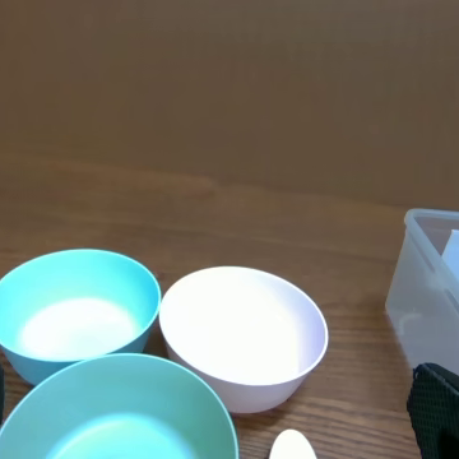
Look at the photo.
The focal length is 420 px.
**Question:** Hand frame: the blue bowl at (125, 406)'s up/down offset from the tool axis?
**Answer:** Down 13.9 cm.

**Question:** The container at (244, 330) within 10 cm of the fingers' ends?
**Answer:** Nope.

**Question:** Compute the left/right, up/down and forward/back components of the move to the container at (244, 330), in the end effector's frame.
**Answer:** Right 2.8 cm / down 15.2 cm / forward 20.0 cm.

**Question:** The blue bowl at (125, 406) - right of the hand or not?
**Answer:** Nope.

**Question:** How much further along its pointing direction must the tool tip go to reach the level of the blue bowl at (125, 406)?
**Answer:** Around 11.2 cm.

